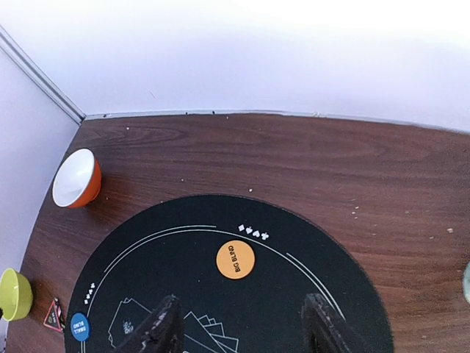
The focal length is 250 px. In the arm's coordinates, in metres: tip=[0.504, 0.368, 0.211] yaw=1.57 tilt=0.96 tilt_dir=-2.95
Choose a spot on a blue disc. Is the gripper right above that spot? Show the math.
Blue disc: at (78, 323)
Where the gripper would land: (288, 305)
Gap right in the image ≈ -0.328 m
Gap up in the image ≈ -0.056 m
Image right, in the arm's axes = (cos(yaw), sin(yaw)) = (cos(1.57), sin(1.57)) = (0.001, 1.000)
Image up, in the arm's axes = (-sin(yaw), cos(yaw)) = (-1.000, 0.001)
Move = gap right × image right + gap up × image up = -0.328 × (0.001, 1.000) + (-0.056) × (-1.000, 0.001) = (0.056, -0.328) m
Goal = tip + move = (0.504, 0.368) + (0.056, -0.328) = (0.560, 0.040) m
Length of the move = √(0.056² + (-0.328)²) = 0.333 m
Lined up (within 0.02 m)? 0.333 ≥ 0.02, so no
